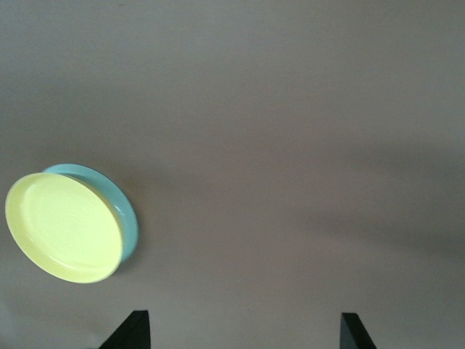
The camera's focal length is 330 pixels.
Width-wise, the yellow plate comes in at 190mm.
